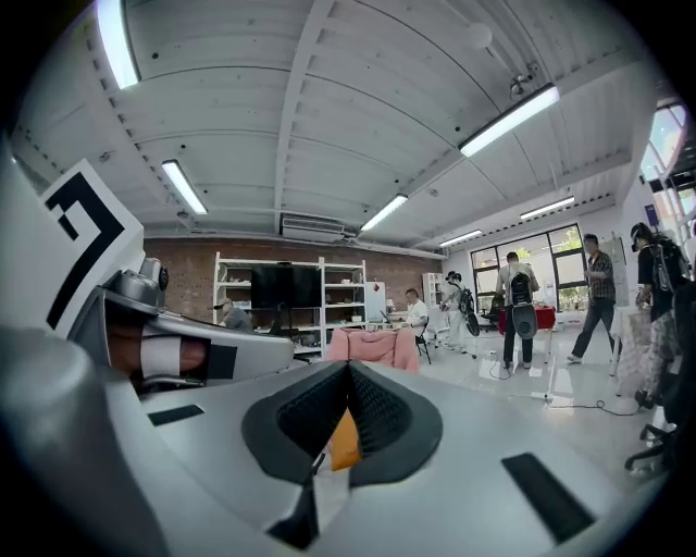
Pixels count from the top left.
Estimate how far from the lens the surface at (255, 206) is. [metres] 2.735
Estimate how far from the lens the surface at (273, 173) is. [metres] 1.995
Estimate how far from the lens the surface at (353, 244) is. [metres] 4.099
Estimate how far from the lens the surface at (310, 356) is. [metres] 3.072
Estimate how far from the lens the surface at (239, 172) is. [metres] 1.841
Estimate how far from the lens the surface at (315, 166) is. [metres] 1.961
